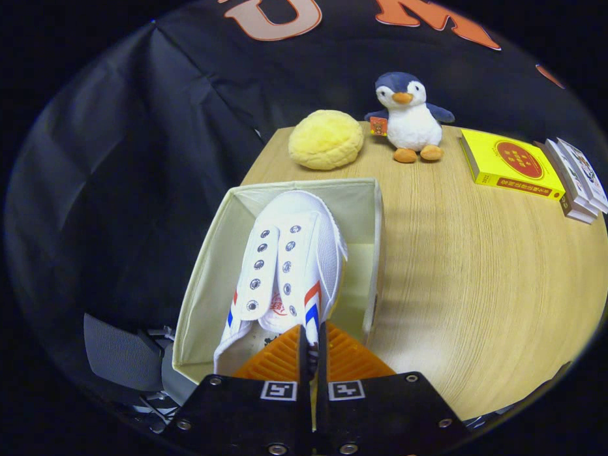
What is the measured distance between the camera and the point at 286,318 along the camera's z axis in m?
0.138

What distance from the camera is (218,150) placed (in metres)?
0.818

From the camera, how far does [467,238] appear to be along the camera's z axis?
0.906ft

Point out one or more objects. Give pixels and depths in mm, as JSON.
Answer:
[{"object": "open storage box", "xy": [201, 282], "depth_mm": 218}, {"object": "wooden table", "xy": [475, 288], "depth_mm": 231}, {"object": "white shoe", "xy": [286, 263], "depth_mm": 155}]

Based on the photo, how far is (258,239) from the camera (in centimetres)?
17.6

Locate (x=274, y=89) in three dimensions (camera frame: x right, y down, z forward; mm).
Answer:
(-125, -640, 685)

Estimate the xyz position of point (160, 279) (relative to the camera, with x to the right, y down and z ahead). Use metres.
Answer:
(-0.653, 0.257, 0.790)

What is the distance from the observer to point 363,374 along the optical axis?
0.237ft

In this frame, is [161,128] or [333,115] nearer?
[333,115]

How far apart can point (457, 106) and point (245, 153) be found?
87.2 centimetres

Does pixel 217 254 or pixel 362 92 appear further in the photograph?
pixel 362 92

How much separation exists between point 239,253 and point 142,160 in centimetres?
70.9

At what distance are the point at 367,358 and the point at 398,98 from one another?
429mm

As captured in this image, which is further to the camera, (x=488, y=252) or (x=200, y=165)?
(x=200, y=165)

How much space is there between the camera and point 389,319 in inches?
10.19

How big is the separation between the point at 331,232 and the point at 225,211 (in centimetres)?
15.8

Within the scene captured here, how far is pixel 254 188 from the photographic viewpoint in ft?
0.840

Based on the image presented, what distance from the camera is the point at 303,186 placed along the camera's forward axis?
0.758 feet
